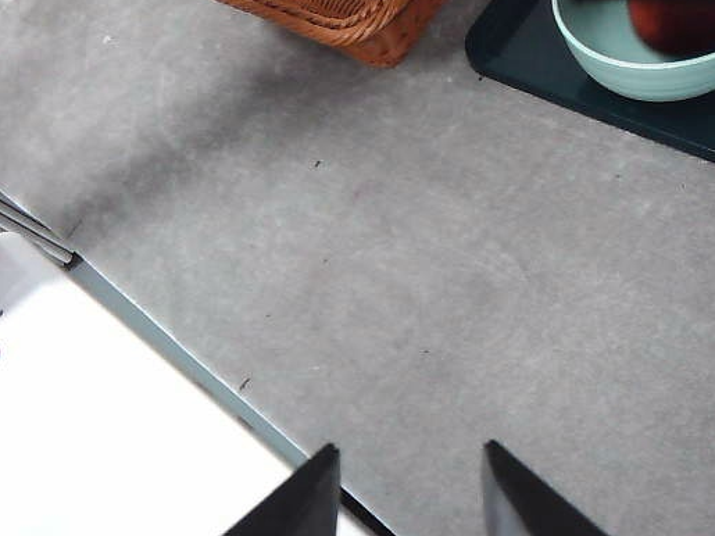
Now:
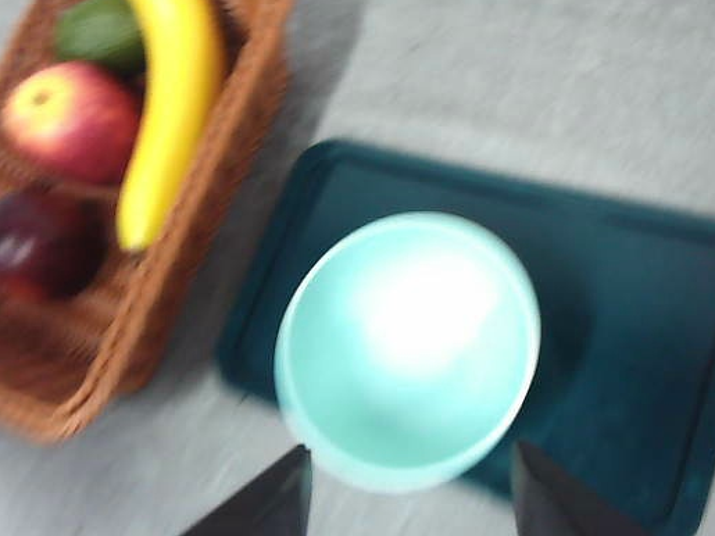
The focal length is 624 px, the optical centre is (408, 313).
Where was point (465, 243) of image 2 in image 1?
out of view
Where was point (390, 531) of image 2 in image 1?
[603, 176]
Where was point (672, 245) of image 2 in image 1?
out of view
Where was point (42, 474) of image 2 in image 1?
[295, 123]
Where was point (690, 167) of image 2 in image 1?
out of view
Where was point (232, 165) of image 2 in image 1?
out of view
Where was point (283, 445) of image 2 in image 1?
[514, 110]
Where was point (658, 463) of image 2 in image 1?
out of view
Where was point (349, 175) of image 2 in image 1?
out of view
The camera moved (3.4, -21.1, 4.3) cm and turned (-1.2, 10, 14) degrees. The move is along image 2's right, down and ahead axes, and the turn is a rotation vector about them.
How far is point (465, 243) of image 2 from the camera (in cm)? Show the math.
In image 1: out of view, so can't triangulate
Depth ≈ 29.4 cm
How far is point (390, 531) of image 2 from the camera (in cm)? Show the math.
In image 1: (603, 176)
Lens distortion: small
Without the rotation = (603, 176) rotated by (1.2, -10, -14) degrees = (451, 138)
Disparity in y = 138 - 531 = -393 px
Pixels from centre = 138 - 313 = -175 px
Depth = (focal length × move down - pixels from centre × move ahead) / disparity = (624 × (-21.1) - (-175) × 4.3) / (-393) = (-13166.4 - (-752.5)) / (-393) = -12413.9 / (-393) = 31.6 cm
